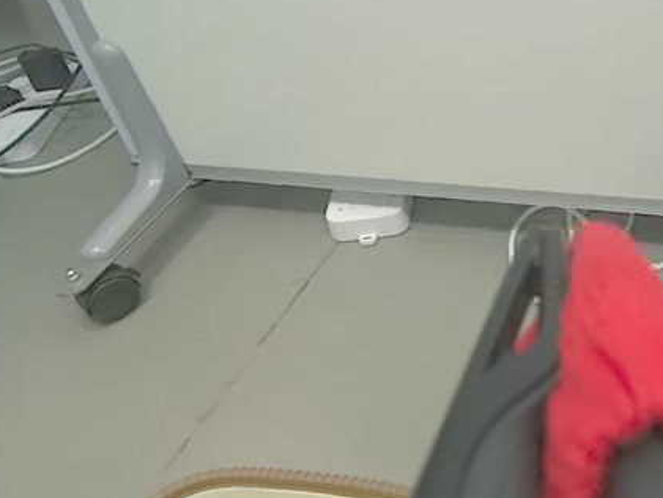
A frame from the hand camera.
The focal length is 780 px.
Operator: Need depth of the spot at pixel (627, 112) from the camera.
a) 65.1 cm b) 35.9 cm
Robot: a)
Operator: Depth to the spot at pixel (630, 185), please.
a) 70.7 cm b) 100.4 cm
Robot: a)
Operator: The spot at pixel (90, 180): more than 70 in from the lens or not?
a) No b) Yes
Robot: a)
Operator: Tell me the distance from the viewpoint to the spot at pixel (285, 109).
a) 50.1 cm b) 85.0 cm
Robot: b)
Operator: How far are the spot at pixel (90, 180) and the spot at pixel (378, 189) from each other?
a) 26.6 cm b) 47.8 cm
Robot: b)
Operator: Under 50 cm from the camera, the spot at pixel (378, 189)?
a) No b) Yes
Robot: a)
